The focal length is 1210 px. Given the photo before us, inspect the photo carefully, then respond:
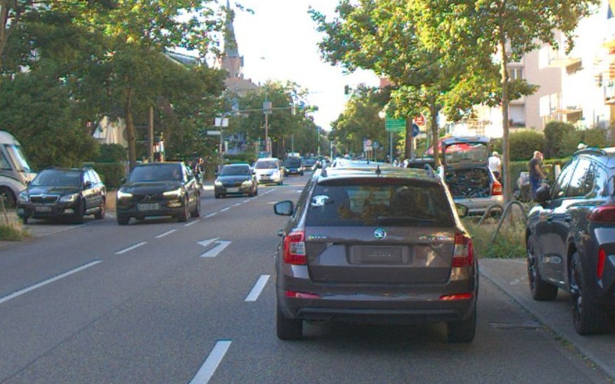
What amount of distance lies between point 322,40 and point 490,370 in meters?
46.2

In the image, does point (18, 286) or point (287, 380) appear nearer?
point (287, 380)

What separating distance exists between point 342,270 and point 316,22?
43.9 meters

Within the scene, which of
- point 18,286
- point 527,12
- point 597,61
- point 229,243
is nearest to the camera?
point 18,286

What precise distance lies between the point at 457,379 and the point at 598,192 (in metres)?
2.81

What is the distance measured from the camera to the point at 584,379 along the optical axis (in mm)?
8613

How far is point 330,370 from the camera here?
29.5 ft

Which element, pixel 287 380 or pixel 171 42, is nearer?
pixel 287 380

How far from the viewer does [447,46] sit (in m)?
21.6

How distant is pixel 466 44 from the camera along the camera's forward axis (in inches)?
882

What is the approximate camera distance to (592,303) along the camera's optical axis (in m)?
10.3

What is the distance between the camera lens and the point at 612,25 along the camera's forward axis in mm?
56336

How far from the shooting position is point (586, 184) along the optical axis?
433 inches

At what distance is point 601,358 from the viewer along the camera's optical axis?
9.40 meters

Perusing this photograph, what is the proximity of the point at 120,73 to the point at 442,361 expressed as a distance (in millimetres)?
31360

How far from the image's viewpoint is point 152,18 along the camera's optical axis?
137ft

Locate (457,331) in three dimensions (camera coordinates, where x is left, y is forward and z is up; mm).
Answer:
(-1268, 10176, -1122)

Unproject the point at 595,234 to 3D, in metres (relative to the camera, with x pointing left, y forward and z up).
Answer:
(-2.41, 10.03, -0.34)

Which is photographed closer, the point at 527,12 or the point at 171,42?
the point at 527,12

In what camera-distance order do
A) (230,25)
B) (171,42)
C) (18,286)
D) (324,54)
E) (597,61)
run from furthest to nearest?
1. (597,61)
2. (324,54)
3. (171,42)
4. (230,25)
5. (18,286)

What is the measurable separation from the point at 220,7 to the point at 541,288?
30.8m

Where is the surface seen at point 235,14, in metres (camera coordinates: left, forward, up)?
(2.52, 42.26, 5.91)

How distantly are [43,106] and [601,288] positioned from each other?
40302 mm
